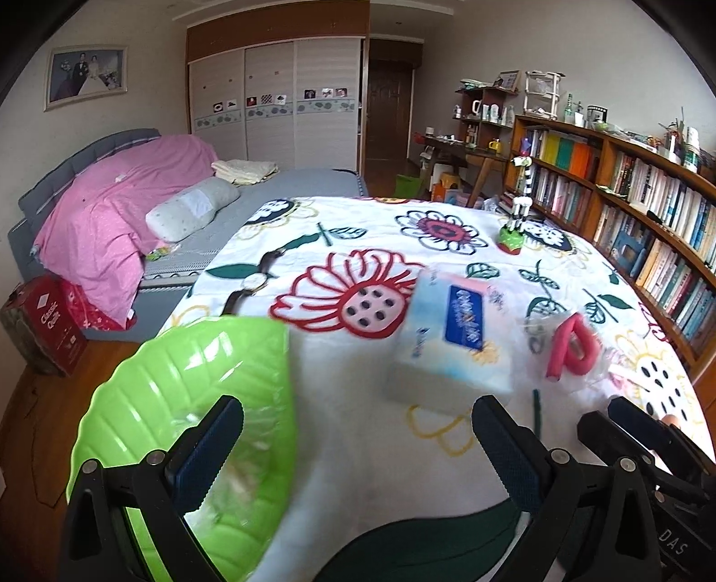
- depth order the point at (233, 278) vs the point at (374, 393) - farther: the point at (233, 278)
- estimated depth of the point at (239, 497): 122 mm
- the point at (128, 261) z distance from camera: 912 mm
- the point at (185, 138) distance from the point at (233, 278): 2356 mm
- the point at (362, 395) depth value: 210 mm
